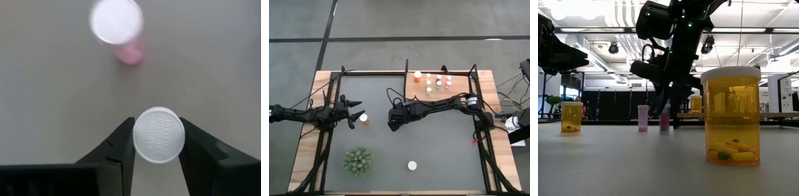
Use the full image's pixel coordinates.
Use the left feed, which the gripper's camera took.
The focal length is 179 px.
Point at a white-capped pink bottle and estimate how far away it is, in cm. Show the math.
Position in the image: (159, 135)
Opposite edges: (159, 106), (159, 163)
Size in the image = 163 - 106 = 57 px
True size ≈ 2.7 cm
Distance from the camera = focal length × true size / size in the image = 179 × 2.7 / 57 = 8.5 cm
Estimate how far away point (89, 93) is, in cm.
15.3
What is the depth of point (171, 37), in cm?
15.1
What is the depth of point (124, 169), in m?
0.07
